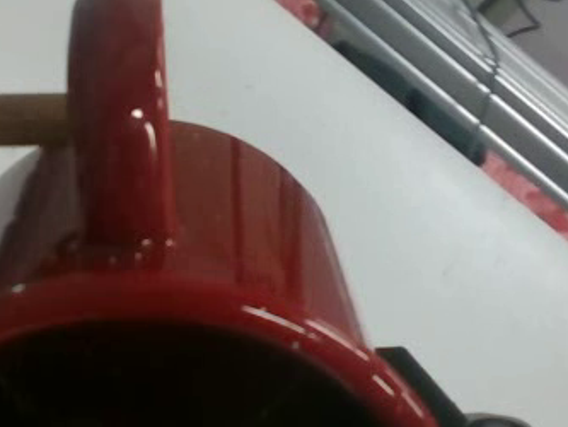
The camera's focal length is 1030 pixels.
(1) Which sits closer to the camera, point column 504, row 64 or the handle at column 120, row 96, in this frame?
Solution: The handle at column 120, row 96 is nearer.
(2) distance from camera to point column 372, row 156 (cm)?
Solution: Its depth is about 72.2 cm.
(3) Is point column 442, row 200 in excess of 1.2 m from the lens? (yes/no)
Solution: No.
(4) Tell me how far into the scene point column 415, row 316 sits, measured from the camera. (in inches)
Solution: It's about 25.9 in away.
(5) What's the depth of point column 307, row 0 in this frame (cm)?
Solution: Somewhere near 101.6 cm.
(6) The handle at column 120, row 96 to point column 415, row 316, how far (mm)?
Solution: About 553 mm, straight-line.
